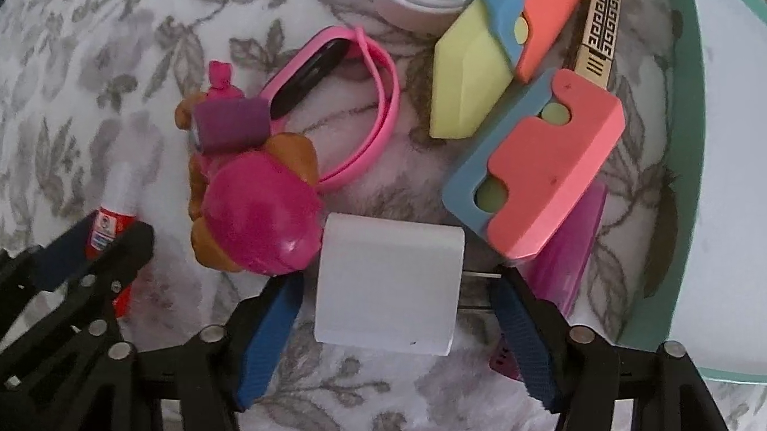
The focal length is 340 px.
What's the actual width across the white charger block, in centimeters? A rough figure will do. 4 cm
I want to know how far the bottle at (119,208) is from the camera. Measure in centimeters. A rough figure will do. 12 cm
At what distance from the camera does the white charger block appear, in centimeters? A rough figure will do. 10 cm
